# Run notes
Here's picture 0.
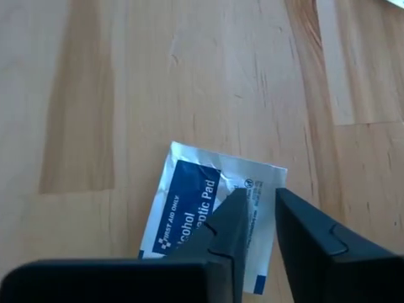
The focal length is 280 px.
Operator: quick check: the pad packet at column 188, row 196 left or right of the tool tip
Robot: left
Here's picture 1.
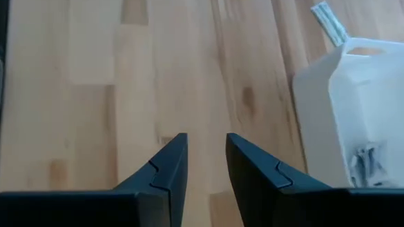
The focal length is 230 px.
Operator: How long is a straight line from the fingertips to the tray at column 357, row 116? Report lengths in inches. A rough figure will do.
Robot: approx. 13 inches
